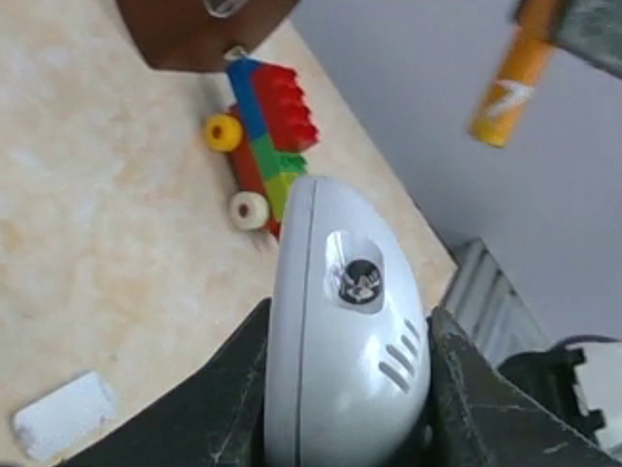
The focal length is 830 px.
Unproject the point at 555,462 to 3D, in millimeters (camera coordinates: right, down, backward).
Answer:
(23, 22, -78)

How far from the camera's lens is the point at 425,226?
848 millimetres

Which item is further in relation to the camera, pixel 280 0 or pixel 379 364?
pixel 280 0

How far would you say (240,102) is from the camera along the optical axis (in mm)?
623

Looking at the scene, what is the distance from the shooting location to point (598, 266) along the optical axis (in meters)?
0.884

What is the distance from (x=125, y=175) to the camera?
548mm

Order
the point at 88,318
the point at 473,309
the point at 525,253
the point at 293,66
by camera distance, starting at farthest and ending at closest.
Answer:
the point at 525,253
the point at 473,309
the point at 293,66
the point at 88,318

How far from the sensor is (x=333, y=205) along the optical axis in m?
0.109

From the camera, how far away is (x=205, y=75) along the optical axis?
0.661 m

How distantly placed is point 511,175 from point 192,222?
1.378 feet

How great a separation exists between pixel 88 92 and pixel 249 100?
120mm

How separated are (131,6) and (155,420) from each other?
0.561 m

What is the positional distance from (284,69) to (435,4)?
0.874ft

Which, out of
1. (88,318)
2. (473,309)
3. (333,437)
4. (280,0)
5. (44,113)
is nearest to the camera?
(333,437)

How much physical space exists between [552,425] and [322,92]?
28.39 inches

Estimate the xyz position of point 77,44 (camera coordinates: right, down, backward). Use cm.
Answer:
(-15.8, -12.8, -56.6)

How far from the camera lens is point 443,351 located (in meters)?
0.116

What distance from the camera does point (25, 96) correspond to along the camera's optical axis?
512mm

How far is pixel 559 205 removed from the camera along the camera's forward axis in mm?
868

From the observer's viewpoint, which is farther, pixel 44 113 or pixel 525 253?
pixel 525 253

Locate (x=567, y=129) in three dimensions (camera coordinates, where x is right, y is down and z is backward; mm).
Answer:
(261, -106, -827)

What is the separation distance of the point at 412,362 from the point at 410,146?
32.09 inches

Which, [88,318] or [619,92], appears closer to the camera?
[88,318]
